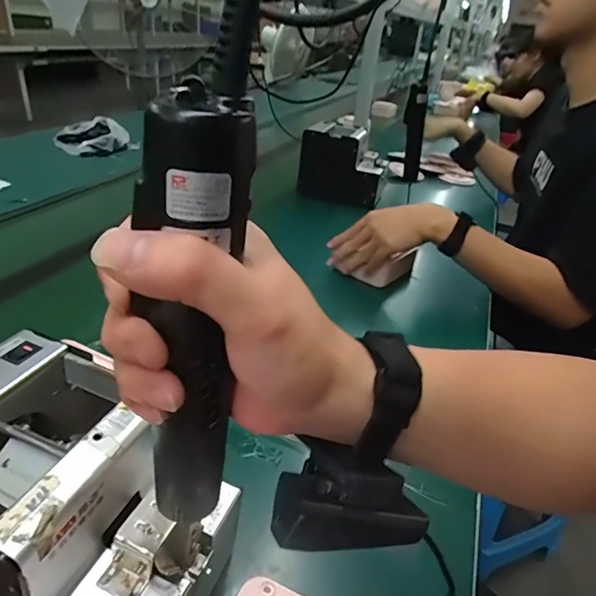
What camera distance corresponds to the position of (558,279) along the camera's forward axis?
2.193ft

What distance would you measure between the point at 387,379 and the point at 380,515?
0.067 metres

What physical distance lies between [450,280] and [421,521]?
59.0 cm

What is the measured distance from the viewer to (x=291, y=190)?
1093mm

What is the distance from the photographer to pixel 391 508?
0.729 ft

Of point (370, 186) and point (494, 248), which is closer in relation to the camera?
point (494, 248)

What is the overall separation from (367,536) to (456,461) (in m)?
0.062

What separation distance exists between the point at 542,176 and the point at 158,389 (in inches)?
32.70

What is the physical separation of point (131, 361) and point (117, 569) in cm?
16.0

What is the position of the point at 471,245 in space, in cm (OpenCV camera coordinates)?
(24.9, -7.5, 68.2)

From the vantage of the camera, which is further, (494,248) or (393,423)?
(494,248)

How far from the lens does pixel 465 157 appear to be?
114.5 cm

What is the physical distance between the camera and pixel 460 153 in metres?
1.156

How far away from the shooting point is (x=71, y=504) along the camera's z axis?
0.237 meters

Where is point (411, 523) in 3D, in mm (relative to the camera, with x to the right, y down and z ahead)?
(54, 108, 227)

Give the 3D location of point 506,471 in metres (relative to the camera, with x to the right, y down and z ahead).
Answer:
(0.113, 0.094, 0.257)

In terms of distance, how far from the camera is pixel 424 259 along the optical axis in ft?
2.495

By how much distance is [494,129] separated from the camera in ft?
8.432

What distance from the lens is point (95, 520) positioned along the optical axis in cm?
28.5

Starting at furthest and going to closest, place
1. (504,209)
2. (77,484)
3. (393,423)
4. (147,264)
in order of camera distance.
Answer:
(504,209)
(77,484)
(393,423)
(147,264)

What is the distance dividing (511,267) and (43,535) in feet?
2.122

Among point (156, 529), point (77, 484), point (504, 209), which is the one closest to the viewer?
point (77, 484)

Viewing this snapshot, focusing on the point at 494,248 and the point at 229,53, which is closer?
the point at 229,53
